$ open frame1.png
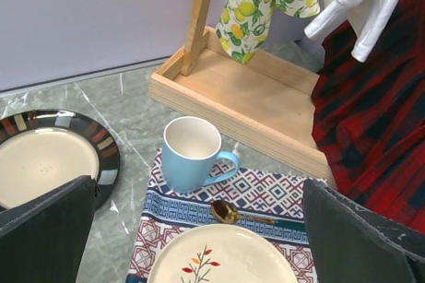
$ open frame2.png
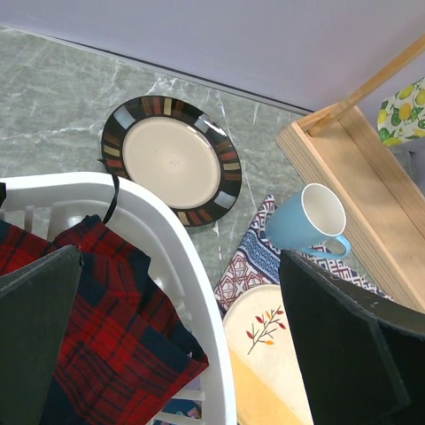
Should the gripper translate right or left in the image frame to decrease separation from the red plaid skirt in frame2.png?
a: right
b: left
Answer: b
